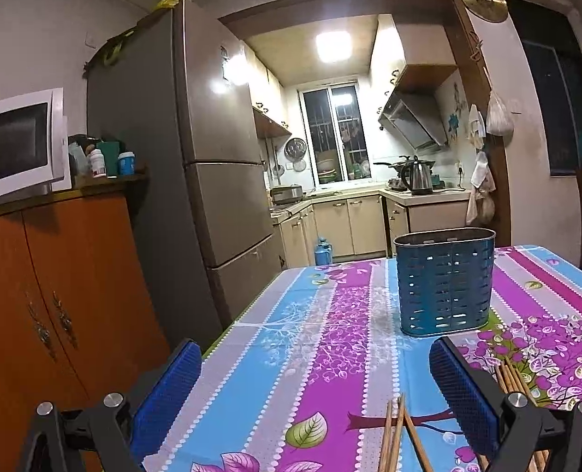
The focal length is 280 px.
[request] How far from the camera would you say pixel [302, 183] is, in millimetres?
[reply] 3635 mm
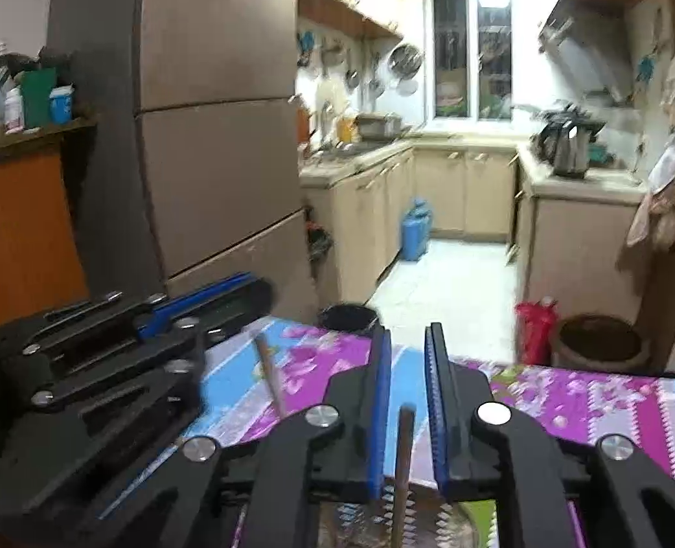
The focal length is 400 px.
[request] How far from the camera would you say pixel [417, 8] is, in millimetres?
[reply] 2755 mm
